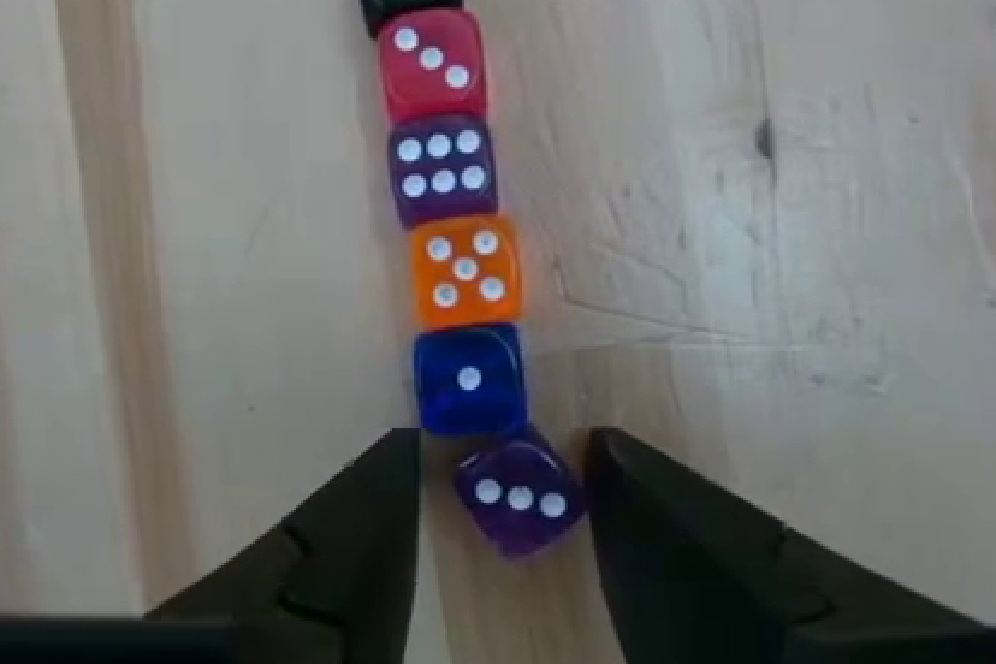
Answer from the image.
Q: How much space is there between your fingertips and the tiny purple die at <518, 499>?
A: 0.009 m
